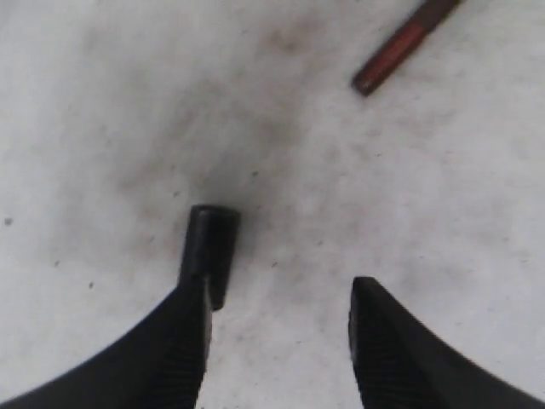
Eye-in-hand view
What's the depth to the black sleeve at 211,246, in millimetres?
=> 146 mm.
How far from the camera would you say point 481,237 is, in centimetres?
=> 16.2 cm.
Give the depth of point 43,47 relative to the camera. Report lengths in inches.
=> 5.8 in.
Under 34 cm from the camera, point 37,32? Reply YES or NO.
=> YES.
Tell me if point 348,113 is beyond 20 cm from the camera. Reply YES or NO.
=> NO.
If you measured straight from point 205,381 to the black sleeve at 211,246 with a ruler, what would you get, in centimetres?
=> 5.9 cm.
